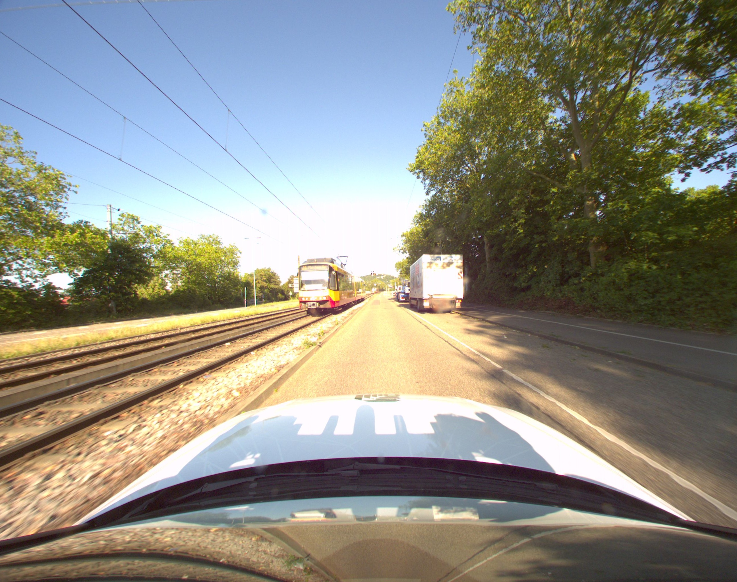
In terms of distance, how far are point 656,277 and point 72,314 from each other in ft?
129

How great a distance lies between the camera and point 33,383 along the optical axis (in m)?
4.58

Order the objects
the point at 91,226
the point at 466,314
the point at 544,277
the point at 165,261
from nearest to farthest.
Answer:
the point at 544,277 < the point at 466,314 < the point at 91,226 < the point at 165,261

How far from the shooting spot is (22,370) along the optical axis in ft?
19.9

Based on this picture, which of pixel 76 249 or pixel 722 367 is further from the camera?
pixel 76 249

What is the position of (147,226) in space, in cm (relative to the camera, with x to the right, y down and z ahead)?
(-2575, -714, 3148)

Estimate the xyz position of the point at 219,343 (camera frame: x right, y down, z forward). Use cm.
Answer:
(-465, 163, 835)

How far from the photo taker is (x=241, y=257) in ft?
183

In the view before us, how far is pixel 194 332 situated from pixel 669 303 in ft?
57.5

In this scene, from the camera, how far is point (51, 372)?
5423 mm

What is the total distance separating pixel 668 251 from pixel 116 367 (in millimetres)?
18462

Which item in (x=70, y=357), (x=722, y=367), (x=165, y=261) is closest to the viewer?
(x=722, y=367)

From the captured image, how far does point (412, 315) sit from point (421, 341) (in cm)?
922

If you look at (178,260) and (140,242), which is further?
(178,260)

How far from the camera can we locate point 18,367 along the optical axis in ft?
19.9

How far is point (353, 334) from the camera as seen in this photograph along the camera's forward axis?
9762mm

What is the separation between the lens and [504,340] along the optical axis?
8.25 meters

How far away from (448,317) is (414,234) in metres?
32.0

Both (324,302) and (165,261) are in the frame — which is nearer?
(324,302)

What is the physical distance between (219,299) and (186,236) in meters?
14.1

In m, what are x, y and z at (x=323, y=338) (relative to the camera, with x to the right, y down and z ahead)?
(-1.51, 1.44, 8.24)

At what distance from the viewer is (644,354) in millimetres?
5789

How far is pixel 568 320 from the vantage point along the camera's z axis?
11.3 metres
